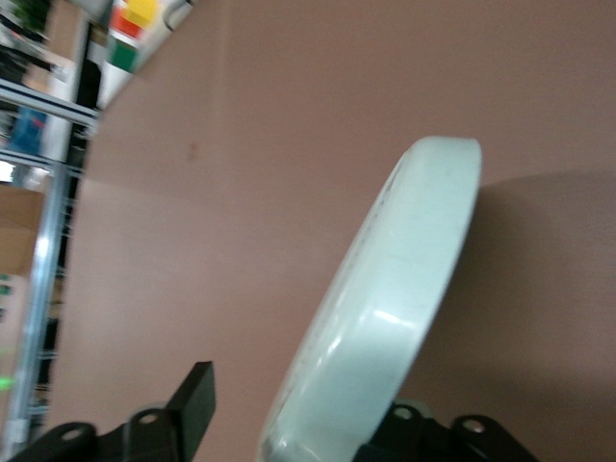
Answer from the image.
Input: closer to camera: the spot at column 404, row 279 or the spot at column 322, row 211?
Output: The spot at column 404, row 279
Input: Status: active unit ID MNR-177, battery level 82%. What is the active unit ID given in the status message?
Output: The active unit ID is MNR-177.
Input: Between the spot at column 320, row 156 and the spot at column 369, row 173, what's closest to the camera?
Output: The spot at column 369, row 173
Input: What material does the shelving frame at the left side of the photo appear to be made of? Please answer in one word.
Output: Metal
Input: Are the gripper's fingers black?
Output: Yes, the gripper's fingers are black.
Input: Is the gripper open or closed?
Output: The gripper is open.
